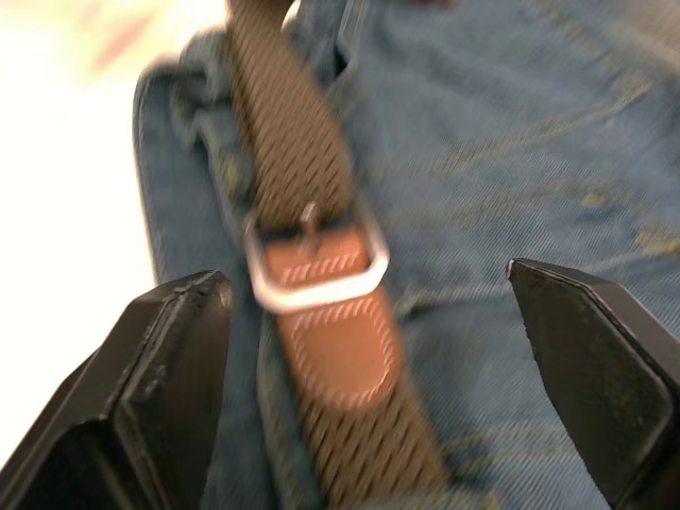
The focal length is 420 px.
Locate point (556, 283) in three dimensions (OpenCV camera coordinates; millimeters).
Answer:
(41, 6, 81)

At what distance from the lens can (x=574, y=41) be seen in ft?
0.926

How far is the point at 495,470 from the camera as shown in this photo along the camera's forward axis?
12.5cm

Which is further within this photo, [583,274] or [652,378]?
[583,274]

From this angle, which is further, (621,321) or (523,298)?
(523,298)

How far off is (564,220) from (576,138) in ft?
0.225

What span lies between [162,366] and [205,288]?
2.3 cm

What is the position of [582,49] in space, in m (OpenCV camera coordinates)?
(0.161, -0.135, 0.279)

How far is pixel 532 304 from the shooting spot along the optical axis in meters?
0.092

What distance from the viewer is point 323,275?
14.3 cm

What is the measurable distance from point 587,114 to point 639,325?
0.235m

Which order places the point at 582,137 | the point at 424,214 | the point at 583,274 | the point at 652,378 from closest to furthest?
1. the point at 652,378
2. the point at 583,274
3. the point at 424,214
4. the point at 582,137

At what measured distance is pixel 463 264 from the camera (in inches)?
6.99

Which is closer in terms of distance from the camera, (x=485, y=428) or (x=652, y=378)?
(x=652, y=378)

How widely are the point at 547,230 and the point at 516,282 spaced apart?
114 mm

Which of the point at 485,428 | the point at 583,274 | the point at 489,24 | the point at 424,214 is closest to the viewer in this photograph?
the point at 583,274

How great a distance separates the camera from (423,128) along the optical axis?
0.769 ft

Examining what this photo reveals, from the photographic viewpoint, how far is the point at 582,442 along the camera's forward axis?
0.243 feet

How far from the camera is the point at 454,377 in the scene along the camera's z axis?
0.474ft

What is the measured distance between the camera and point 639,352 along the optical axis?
60mm

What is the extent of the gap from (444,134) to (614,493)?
0.645ft

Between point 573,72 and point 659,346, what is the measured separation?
269mm

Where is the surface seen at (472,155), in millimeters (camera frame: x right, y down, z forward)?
(69, -51, 224)
